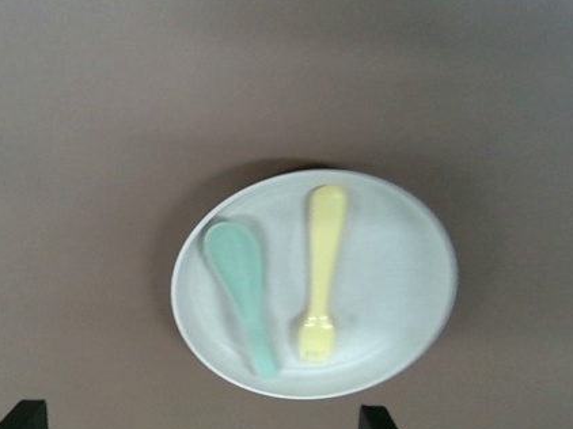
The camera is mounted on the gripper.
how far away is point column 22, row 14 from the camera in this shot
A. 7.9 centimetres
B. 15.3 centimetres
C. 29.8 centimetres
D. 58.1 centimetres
C
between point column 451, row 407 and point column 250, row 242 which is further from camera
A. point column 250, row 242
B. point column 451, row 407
B
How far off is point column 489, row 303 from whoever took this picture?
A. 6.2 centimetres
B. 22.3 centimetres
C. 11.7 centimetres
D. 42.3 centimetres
D
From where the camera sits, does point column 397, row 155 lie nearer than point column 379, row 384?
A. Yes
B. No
A
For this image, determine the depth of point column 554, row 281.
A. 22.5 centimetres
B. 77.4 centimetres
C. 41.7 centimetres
C
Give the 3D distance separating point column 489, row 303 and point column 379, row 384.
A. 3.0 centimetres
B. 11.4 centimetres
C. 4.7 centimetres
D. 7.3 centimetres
B
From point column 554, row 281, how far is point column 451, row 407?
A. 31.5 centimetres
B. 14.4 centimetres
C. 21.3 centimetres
B
